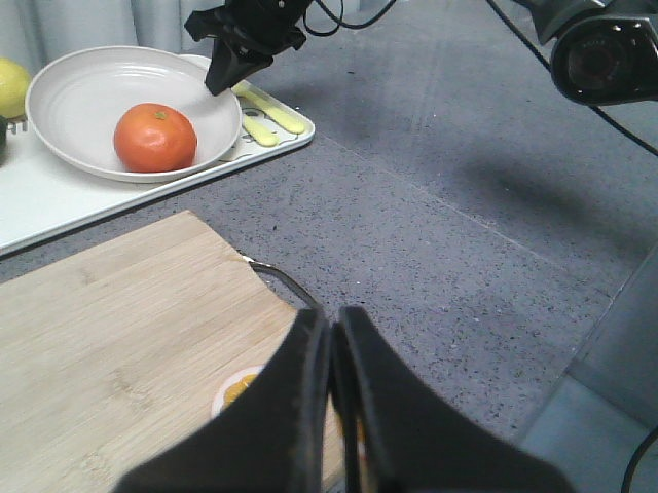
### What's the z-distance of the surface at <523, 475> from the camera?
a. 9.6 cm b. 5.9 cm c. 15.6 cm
b.

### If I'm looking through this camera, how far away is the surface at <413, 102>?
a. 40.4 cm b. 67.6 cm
b.

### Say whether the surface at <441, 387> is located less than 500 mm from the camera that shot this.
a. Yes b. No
a.

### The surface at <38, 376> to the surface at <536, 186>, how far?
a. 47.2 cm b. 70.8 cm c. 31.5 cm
a.

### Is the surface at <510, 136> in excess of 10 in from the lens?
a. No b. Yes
b.

